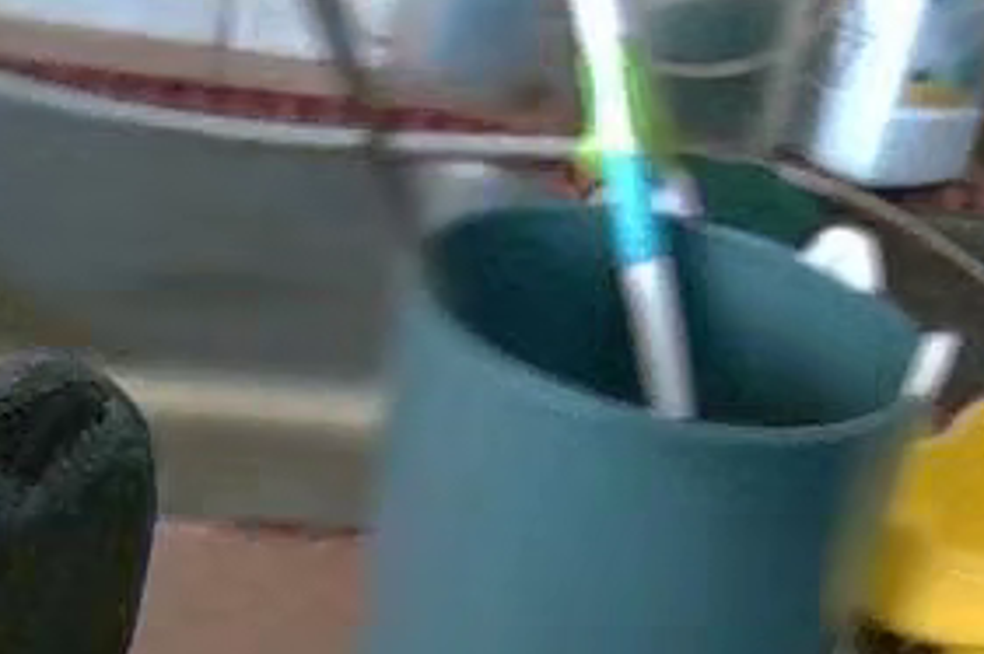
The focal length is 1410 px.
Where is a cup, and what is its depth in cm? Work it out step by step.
Location: (604, 561)
Endpoints: (386, 437), (842, 595)
Size in the image = √((842 - 386)² + (595 - 437)²) = 483 px
True size ≈ 7.1 cm
Distance = focal length · true size / size in the image = 1410 · 7.1 / 483 = 20.7 cm
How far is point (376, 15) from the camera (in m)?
0.638
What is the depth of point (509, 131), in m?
0.603
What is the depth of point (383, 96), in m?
0.617
